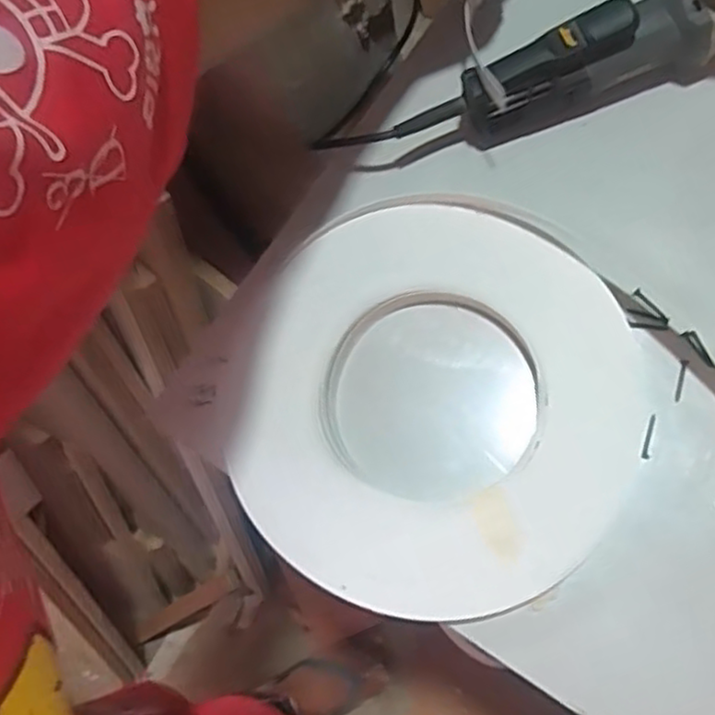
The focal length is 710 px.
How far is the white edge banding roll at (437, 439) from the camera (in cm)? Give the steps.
Edge pixels: (237, 417), (648, 417)
Real size ≈ 30.9 cm
Apparent size = 648 − 237 = 411 px
Distance from the camera = focal length × real size ÷ apparent size = 710 × 30.9 ÷ 411 = 53.4 cm
